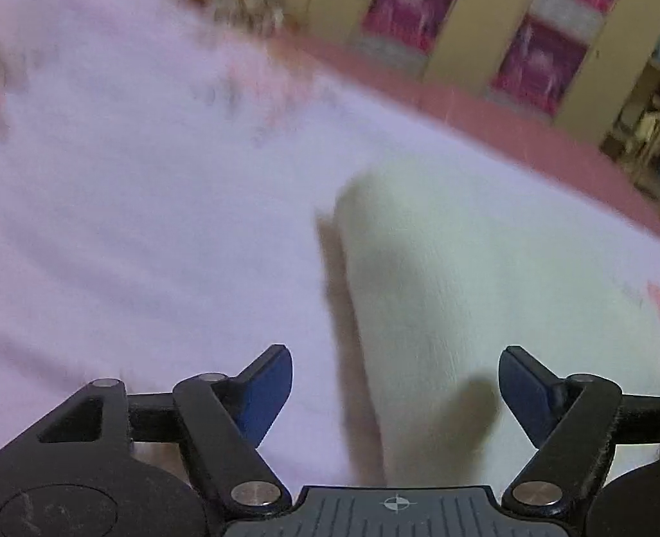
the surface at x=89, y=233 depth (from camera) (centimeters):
20.1
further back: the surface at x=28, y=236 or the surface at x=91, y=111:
surface at x=91, y=111
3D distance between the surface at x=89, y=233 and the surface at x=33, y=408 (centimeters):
9.1
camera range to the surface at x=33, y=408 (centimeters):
13.5
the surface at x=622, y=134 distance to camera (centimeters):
248.3
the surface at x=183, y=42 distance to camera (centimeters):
36.7
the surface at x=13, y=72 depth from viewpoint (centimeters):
25.6
